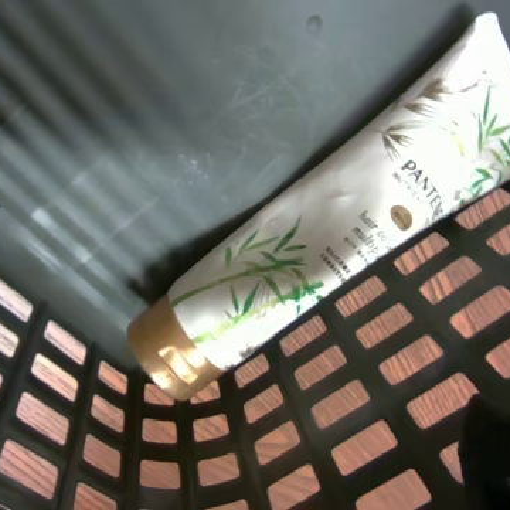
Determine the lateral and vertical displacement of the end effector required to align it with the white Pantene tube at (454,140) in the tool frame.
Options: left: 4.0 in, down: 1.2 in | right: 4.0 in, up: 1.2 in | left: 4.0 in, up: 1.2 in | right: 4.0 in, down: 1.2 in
right: 4.0 in, up: 1.2 in
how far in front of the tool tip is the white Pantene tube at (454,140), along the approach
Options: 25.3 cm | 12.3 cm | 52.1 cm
12.3 cm
